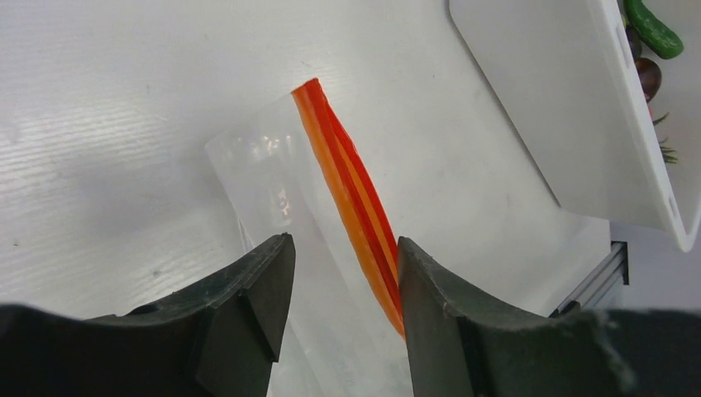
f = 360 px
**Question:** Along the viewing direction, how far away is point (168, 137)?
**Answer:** Roughly 8.9 in from the viewpoint.

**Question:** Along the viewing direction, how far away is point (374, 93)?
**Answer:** Roughly 12.5 in from the viewpoint.

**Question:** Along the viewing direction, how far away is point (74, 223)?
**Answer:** Roughly 8.0 in from the viewpoint.

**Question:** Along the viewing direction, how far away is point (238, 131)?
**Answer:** Roughly 9.9 in from the viewpoint.

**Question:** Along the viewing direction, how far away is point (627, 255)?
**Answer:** Roughly 27.9 in from the viewpoint.

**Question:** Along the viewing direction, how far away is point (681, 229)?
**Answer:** Roughly 15.7 in from the viewpoint.

